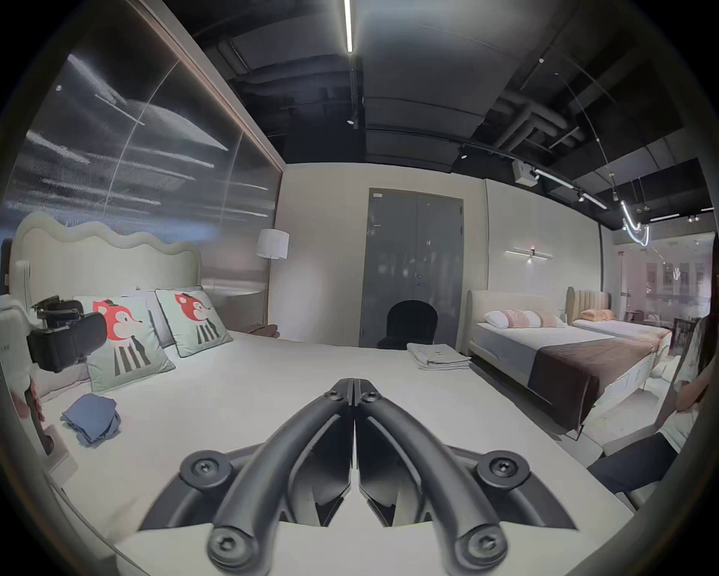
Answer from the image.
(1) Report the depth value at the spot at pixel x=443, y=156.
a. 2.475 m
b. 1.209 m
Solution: a. 2.475 m
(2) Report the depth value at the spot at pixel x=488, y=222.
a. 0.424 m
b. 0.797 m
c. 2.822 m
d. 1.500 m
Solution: c. 2.822 m
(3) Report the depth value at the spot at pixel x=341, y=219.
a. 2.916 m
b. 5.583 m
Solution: a. 2.916 m
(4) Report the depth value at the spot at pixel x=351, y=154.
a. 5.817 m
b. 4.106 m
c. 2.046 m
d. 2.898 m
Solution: d. 2.898 m
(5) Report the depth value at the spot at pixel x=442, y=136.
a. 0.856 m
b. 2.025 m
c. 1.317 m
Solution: b. 2.025 m
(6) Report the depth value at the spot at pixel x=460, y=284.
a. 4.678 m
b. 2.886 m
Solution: b. 2.886 m
